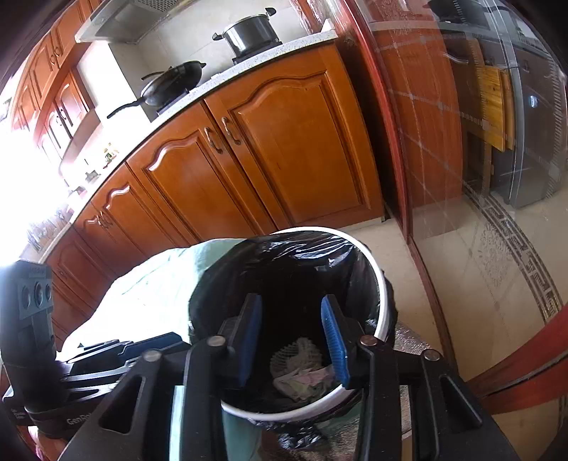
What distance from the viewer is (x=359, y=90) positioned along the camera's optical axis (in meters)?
0.56

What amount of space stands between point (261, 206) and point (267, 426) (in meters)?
0.79

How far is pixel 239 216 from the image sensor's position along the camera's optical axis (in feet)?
2.92

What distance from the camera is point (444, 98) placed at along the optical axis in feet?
0.67

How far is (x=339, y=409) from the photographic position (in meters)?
0.13

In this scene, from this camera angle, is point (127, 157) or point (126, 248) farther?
point (126, 248)

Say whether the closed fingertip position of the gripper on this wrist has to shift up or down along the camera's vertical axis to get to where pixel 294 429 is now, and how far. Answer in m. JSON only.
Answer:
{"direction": "down", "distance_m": 0.119}

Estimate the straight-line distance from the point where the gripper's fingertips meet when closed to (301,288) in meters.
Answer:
0.15

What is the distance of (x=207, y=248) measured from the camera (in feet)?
1.26

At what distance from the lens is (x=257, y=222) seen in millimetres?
910

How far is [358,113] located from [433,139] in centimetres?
35.1

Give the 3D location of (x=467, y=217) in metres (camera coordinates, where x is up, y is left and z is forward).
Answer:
(0.043, -0.296, 0.271)

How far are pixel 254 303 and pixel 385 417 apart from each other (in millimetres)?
86

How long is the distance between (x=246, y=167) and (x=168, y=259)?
410mm

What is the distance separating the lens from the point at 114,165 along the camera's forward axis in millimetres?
693

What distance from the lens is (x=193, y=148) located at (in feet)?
2.22

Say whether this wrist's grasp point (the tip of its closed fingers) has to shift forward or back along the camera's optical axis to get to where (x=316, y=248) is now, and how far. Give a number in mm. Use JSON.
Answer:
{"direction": "forward", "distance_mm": 109}

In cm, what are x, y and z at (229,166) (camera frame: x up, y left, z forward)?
(27.6, 21.3, 73.3)

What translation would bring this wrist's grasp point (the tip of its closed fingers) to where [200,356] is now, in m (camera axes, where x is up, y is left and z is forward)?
(-0.005, 0.034, -0.060)

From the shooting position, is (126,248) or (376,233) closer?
(376,233)

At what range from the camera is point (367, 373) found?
65mm

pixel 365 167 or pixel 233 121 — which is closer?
pixel 233 121

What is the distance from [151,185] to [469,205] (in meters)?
1.04

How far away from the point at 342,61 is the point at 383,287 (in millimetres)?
658

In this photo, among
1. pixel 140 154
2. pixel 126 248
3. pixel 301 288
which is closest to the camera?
pixel 301 288

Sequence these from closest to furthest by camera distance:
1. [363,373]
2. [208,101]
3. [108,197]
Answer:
1. [363,373]
2. [208,101]
3. [108,197]

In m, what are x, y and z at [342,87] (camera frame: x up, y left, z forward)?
(0.471, -0.163, 0.523)
